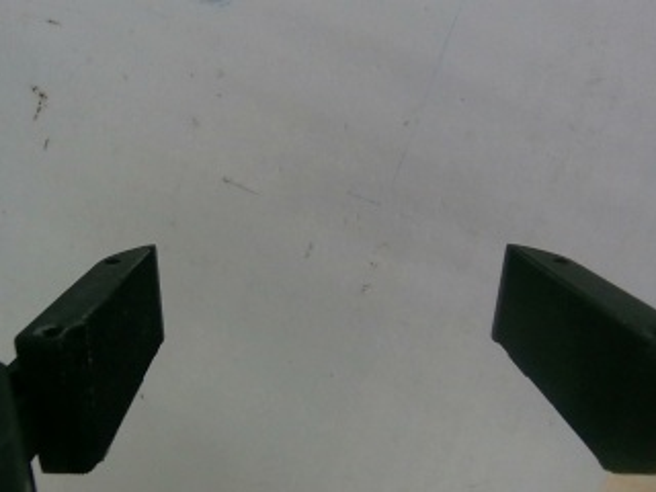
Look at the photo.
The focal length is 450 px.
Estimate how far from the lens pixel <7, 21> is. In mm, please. 180 millimeters
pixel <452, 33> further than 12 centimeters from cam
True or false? true
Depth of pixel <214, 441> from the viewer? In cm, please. 19.5 centimeters
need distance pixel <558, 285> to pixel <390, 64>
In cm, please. 11.5 centimeters
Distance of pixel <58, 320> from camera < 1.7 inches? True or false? false
